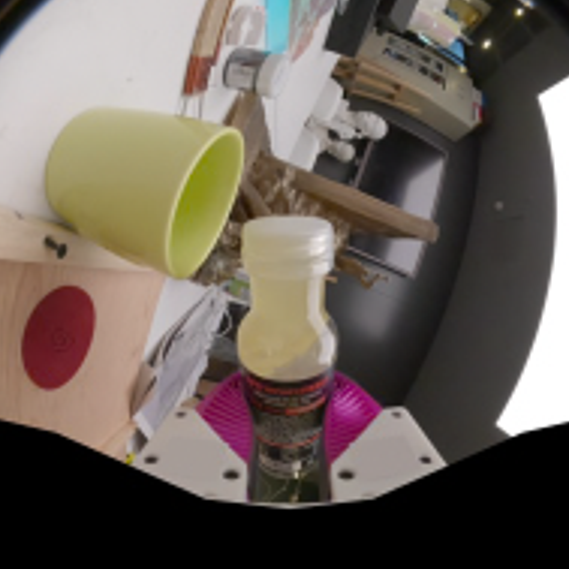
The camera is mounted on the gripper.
Report the depth difference of the spot at 380,326 with respect to the spot at 275,127. Answer in a sentence.
=> The extra depth of the spot at 380,326 over the spot at 275,127 is 6.4 feet.
Report the depth difference of the spot at 422,121 with respect to the yellow-green cup located at 143,188. Answer in a sentence.
=> The extra depth of the spot at 422,121 over the yellow-green cup located at 143,188 is 7.1 feet.
Report the depth difference of the spot at 450,338 with respect to the spot at 88,269. Answer in a sentence.
=> The extra depth of the spot at 450,338 over the spot at 88,269 is 6.9 feet.
Report the depth difference of the spot at 465,254 with respect to the spot at 91,124. Answer in a sentence.
=> The extra depth of the spot at 465,254 over the spot at 91,124 is 7.6 feet.
The yellow-green cup located at 143,188 from the spot at 422,121, distance? Answer in a sentence.
=> The spot at 422,121 lies at a distance from the yellow-green cup located at 143,188 of about 10.7 feet.
